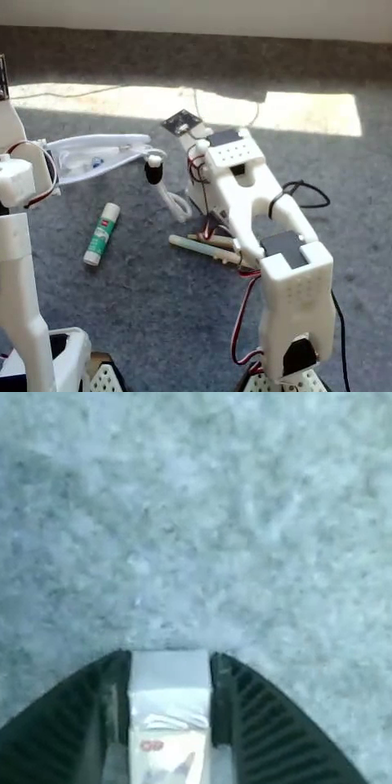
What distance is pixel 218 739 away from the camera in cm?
11.4

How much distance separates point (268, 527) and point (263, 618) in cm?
2.0

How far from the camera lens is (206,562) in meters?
0.113

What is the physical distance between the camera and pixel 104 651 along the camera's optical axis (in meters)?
0.121

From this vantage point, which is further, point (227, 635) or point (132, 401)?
point (227, 635)

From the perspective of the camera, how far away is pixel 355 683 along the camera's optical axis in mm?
125

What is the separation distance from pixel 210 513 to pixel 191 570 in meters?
0.012

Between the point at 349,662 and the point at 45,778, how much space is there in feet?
0.217

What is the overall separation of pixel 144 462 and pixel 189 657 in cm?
4.0

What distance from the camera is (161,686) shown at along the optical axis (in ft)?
0.354

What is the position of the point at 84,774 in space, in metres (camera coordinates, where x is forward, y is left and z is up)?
(0.096, 0.019, -0.031)

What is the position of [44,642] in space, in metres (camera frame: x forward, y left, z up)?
(0.120, 0.032, -0.011)

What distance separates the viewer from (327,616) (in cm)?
11.8

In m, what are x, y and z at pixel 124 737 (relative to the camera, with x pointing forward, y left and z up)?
(0.115, 0.014, -0.030)

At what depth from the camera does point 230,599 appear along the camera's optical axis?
0.116 m

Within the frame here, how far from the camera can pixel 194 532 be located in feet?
0.361

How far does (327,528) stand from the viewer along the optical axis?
0.361ft

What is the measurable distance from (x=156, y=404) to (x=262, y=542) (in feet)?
0.108

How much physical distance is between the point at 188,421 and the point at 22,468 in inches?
1.26
